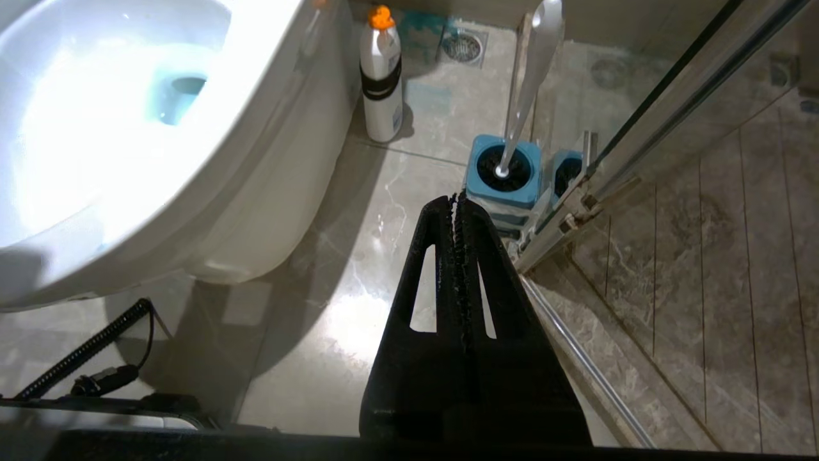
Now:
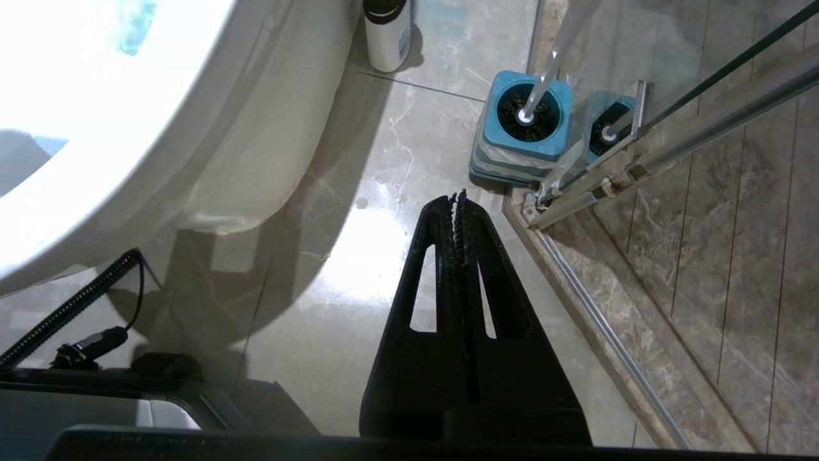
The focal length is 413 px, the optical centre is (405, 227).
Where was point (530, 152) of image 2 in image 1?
[507, 200]
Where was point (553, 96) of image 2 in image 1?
[523, 154]
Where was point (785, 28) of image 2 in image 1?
[665, 82]
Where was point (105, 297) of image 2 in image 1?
[113, 345]
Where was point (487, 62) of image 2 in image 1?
[470, 133]
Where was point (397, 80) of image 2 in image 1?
[391, 149]
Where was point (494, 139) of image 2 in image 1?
[475, 190]
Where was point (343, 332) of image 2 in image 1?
[340, 377]
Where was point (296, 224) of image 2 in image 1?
[299, 274]
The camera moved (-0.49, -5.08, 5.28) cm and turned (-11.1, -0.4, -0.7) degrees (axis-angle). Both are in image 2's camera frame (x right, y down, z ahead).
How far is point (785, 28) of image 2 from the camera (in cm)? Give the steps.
Match in image 1: (665, 82)
Lens distortion: small
Corrected for the turn = (665, 82) rotated by (11.1, 0.4, 0.7) degrees = (696, -13)
Parallax in x = 696 − 785 = -89 px
Pixels from centre = 696 − 405 = 291 px
Depth = (focal length × move right − pixels from centre × move ahead) ÷ parallax = (413 × (-0.49) − 291 × 5.28) ÷ (-89) = (-202.37 − 1536.48) ÷ (-89) = -1738.85 ÷ (-89) = 19.5 cm
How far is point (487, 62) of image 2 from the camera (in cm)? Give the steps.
Match in image 1: (470, 133)
Lens distortion: small
Corrected for the turn = (470, 133) rotated by (11.1, 0.4, 0.7) degrees = (479, 45)
Parallax in y = 45 − 62 = -17 px
Pixels from centre = 45 − 227 = -182 px
Depth = (focal length × move down − pixels from centre × move ahead) ÷ parallax = (413 × (-5.08) − (-182) × 5.28) ÷ (-17) = (-2098.04 − (-960.96)) ÷ (-17) = -1137.08 ÷ (-17) = 66.9 cm
